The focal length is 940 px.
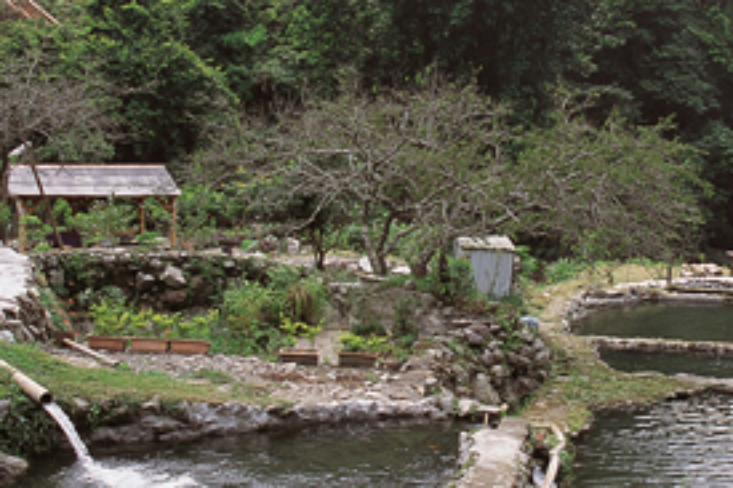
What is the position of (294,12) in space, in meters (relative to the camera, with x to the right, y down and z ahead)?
(-2.17, -7.26, 29.83)

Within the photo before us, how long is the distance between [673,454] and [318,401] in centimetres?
398

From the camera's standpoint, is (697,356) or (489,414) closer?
(489,414)

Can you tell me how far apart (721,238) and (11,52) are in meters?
26.2

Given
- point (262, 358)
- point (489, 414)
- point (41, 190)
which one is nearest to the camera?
point (489, 414)

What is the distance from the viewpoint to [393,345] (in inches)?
493

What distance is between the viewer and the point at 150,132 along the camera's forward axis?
83.3 feet

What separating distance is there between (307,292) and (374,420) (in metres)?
4.01

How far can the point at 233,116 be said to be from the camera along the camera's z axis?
2006 cm

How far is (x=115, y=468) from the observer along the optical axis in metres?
8.80

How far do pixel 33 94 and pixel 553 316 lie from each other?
10.4 metres

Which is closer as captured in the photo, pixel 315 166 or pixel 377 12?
pixel 315 166

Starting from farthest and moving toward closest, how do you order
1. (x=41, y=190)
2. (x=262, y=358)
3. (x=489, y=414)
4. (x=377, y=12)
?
(x=377, y=12) > (x=41, y=190) > (x=262, y=358) > (x=489, y=414)

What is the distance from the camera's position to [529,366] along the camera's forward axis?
13.0 m

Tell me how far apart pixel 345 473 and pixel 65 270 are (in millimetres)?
8371

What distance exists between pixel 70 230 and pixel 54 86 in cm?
304

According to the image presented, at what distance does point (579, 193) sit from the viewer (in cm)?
1372

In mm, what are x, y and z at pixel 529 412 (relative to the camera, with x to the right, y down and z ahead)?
(2084, 2135, 11851)

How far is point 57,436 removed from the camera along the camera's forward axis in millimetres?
9126

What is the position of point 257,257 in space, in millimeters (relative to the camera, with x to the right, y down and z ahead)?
(-1818, 222, 16503)

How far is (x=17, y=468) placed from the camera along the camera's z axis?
855 centimetres

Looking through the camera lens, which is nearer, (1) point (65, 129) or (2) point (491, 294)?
(2) point (491, 294)

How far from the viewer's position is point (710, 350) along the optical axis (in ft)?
51.9
